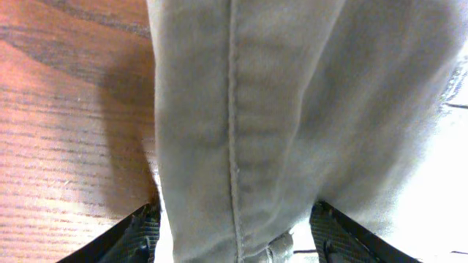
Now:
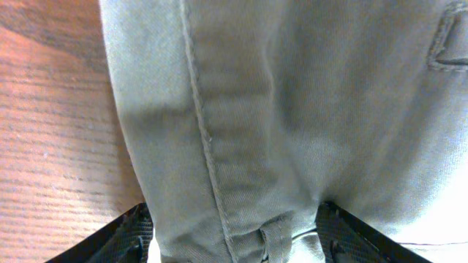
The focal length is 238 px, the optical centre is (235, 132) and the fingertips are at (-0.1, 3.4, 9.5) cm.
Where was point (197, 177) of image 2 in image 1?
[221, 204]
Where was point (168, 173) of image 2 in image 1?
[193, 198]
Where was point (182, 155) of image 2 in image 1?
[209, 183]
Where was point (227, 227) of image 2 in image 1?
[241, 250]
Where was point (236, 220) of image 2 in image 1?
[250, 242]
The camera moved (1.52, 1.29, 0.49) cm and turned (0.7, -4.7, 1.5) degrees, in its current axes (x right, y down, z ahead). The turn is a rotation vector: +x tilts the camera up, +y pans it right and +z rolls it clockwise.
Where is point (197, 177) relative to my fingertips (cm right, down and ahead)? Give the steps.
Same point in image 1: (221, 204)
Lens distortion: small
With the camera's turn undone = (221, 204) rotated by (-0.7, 4.7, -1.5) degrees = (242, 207)
Disparity in x = 242 − 197 = 45 px
Pixels from centre = 242 − 235 = 7 px
Depth = (focal length × move right − pixels from centre × move ahead) / disparity = (238 × 1.52 − 7 × 0.49) / 45 = (361.76 − 3.43) / 45 = 358.33 / 45 = 8.0 cm
Right of the camera = (x − centre x) × depth / focal length = (197 − 235) × 8.0 / 238 = -1.3 cm
Down from the camera = (y − centre y) × depth / focal length = (177 − 132) × 8.0 / 238 = 1.5 cm
Offset = (right, down, depth) − fingertips = (-1.3, 1.5, 8.0) − (-0.1, 3.4, 9.5) = (-1.2, -1.9, -1.5) cm
Between the fingers? no
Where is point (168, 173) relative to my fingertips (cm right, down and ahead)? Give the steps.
Same point in image 1: (193, 198)
Lens distortion: small
With the camera's turn undone = (193, 198) rotated by (-0.7, 4.7, -1.5) degrees = (215, 201)
Disparity in x = 215 − 168 = 47 px
Pixels from centre = 215 − 235 = -20 px
Depth = (focal length × move right − pixels from centre × move ahead) / disparity = (238 × 1.52 − (-20) × 0.49) / 47 = (361.76 − (-9.8)) / 47 = 371.56 / 47 = 7.9 cm
Right of the camera = (x − centre x) × depth / focal length = (168 − 235) × 7.9 / 238 = -2.2 cm
Down from the camera = (y − centre y) × depth / focal length = (173 − 132) × 7.9 / 238 = 1.4 cm
Offset = (right, down, depth) − fingertips = (-2.2, 1.4, 7.9) − (-0.1, 3.4, 9.5) = (-2.1, -2.0, -1.6) cm
Between the fingers? no
